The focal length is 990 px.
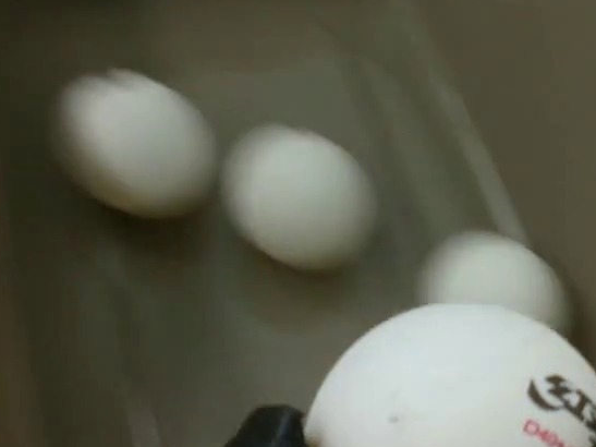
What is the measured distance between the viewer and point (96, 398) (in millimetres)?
288

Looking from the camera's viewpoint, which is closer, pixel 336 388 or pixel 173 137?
pixel 336 388

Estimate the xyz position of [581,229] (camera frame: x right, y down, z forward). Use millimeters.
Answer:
(89, 2, 302)

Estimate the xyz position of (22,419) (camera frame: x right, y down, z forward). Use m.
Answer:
(-0.073, 0.053, 0.279)

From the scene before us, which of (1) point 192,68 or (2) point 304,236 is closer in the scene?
(2) point 304,236

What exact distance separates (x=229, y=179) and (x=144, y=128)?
0.166ft

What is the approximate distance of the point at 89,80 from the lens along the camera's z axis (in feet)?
1.165

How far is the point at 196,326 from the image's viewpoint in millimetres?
304

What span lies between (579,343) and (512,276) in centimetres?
4.8

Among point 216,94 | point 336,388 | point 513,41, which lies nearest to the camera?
point 336,388

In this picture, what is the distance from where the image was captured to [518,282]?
280 millimetres

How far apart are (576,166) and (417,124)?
0.250 ft

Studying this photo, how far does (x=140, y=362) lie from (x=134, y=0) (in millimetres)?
150

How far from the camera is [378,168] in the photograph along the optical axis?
1.137 ft

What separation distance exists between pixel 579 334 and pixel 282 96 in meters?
0.136

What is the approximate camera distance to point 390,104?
14.34 inches

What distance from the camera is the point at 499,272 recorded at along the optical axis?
0.283 metres

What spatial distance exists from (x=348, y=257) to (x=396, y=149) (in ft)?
0.198

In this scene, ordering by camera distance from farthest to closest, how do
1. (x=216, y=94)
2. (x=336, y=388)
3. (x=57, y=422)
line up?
(x=216, y=94) → (x=57, y=422) → (x=336, y=388)

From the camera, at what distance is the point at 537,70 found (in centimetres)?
31.3

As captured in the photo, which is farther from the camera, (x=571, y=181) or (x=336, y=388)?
(x=571, y=181)

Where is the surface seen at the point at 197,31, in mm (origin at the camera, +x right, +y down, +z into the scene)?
(-36, -71, 374)

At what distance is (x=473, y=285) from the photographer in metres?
0.284
